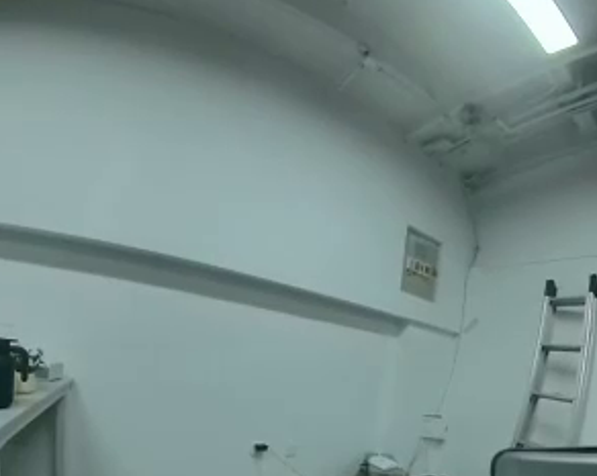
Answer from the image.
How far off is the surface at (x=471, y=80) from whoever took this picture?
1.95 meters.
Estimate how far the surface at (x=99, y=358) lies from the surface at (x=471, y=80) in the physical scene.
2.80 meters.
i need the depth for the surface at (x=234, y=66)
2.04 meters.
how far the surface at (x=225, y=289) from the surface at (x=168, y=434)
0.89 meters.
